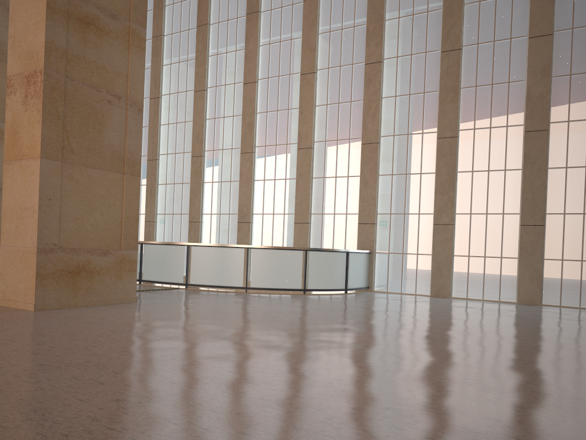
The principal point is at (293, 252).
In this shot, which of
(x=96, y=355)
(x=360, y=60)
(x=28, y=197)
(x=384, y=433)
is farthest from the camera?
(x=360, y=60)

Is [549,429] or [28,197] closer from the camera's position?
[549,429]

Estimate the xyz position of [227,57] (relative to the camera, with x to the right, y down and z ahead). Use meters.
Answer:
(-3.40, -10.15, 26.31)

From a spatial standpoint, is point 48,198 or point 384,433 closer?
point 384,433

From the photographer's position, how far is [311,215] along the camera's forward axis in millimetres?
23620

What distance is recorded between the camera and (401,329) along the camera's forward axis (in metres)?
11.1

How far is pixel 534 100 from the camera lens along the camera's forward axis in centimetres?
1882

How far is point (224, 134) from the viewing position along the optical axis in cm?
2633

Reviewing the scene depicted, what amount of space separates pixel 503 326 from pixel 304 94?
50.6ft

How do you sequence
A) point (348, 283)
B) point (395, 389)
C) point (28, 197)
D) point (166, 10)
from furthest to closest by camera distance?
point (166, 10), point (348, 283), point (28, 197), point (395, 389)

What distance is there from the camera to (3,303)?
12.2 meters

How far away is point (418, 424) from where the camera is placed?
16.1 feet

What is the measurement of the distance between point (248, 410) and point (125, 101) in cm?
1108

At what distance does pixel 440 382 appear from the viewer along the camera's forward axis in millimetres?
6596

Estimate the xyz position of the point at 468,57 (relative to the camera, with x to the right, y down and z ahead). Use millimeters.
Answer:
(6995, -7794, 20196)

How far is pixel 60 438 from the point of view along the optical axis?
4.19 metres

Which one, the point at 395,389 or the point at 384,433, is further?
the point at 395,389

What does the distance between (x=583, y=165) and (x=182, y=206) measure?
19040mm

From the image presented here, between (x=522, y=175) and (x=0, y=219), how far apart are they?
18893mm

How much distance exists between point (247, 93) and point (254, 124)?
66.8 inches

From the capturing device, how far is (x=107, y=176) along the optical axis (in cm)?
1330

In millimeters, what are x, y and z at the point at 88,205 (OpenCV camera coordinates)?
(-5184, -1197, 12832)

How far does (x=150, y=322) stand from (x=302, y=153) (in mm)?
14870
